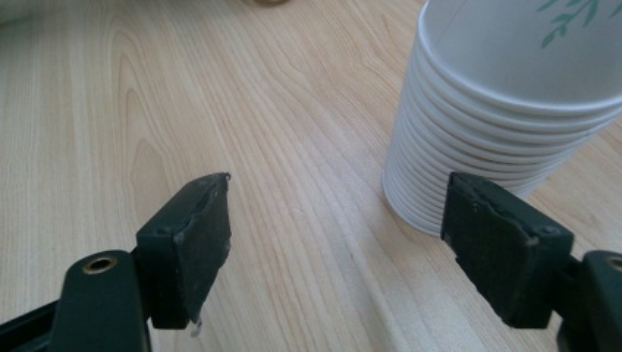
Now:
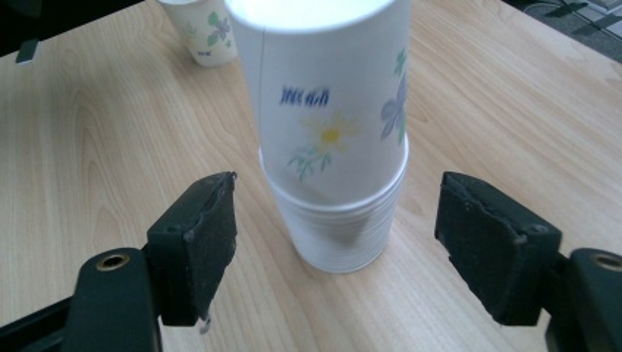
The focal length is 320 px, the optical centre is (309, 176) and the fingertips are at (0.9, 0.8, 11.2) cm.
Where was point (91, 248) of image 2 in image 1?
[128, 185]
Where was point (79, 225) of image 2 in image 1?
[114, 157]
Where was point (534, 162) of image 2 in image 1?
out of view
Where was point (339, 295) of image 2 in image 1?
[450, 265]
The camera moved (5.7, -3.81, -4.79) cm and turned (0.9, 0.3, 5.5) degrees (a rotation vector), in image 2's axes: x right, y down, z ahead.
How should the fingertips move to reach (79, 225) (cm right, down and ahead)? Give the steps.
Match in image 1: (114, 157)
Lens distortion: small
With the camera's turn undone = (114, 157) rotated by (-0.9, -0.3, -5.5) degrees = (111, 181)
Shift in y = 181 − 225 = -44 px
Pixels from centre = 181 − 176 = 5 px
Depth = (focal length × move down − pixels from centre × move ahead) / shift = (320 × (-3.81) − 5 × (-4.79)) / (-44) = (-1219.2 − (-23.95)) / (-44) = -1195.25 / (-44) = 27.2 cm
Right of the camera ≈ -19.7 cm
Down from the camera ≈ 4.2 cm
From the fingertips = (right, down, depth) − fingertips = (-19.7, 4.2, 27.2) − (0.9, 0.8, 11.2) = (-20.6, 3.4, 16.0) cm
Would closing now pinch that exact spot? no
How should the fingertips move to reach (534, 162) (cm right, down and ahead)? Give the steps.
Match in image 1: out of view, so can't triangulate
Estimated depth ≈ 25.2 cm
Right of the camera ≈ 18.0 cm
Down from the camera ≈ -1.2 cm
From the fingertips = (right, down, depth) − fingertips = (18.0, -1.2, 25.2) − (0.9, 0.8, 11.2) = (17.1, -2.0, 14.0) cm
Would closing now pinch that exact spot? no
